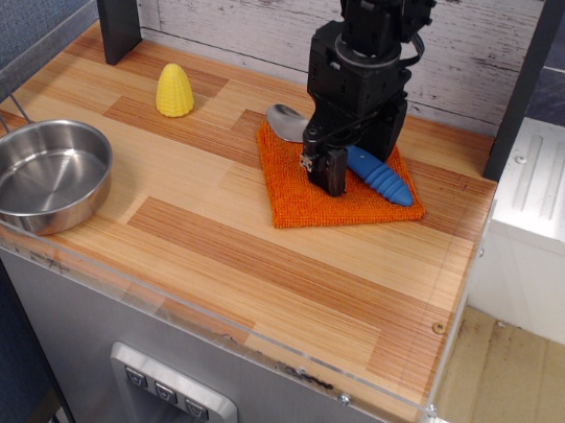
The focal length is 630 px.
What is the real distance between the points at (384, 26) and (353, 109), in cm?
6.4
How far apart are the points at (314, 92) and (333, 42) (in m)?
0.04
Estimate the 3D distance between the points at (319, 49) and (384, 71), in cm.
4.4
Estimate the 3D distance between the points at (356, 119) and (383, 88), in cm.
2.7
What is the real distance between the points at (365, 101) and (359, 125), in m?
0.03
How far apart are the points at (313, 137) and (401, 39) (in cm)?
7.9
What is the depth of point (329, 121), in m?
0.41
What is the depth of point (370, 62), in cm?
37.9
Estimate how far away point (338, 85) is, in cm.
41.0
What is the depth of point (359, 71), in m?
0.39
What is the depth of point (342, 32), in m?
0.41
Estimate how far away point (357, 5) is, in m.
0.37
